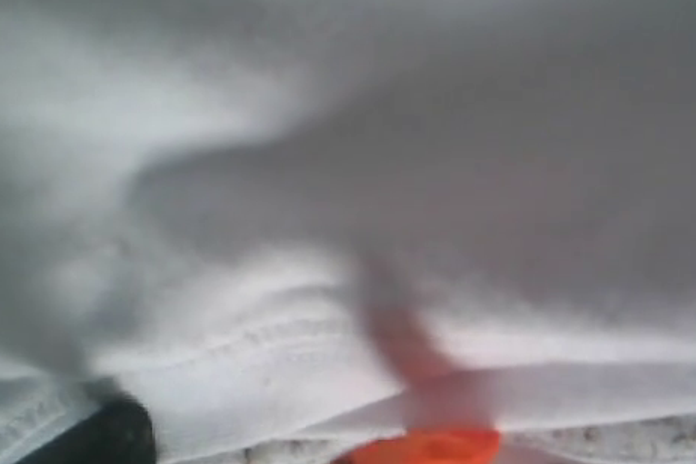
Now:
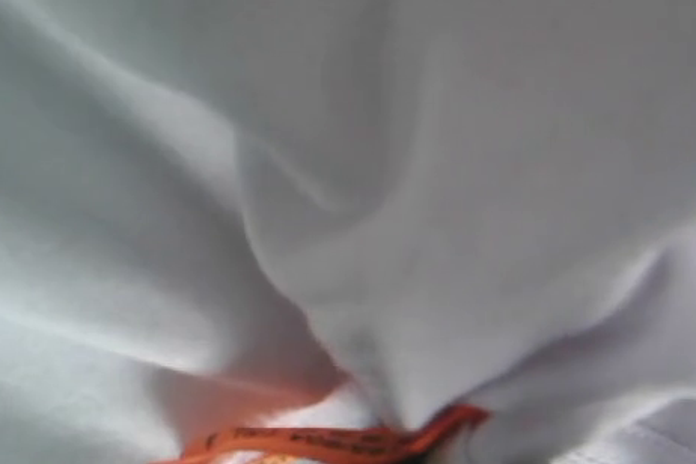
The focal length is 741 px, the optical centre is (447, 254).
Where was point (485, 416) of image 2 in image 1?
moved
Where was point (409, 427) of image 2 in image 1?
moved
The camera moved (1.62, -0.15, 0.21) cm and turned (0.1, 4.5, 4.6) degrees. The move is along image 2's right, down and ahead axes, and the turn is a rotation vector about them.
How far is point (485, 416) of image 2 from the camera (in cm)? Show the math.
In image 1: it moved, so can't triangulate
Depth ≈ 10.6 cm
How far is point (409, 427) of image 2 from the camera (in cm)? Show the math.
In image 1: it moved, so can't triangulate
Depth ≈ 10.7 cm
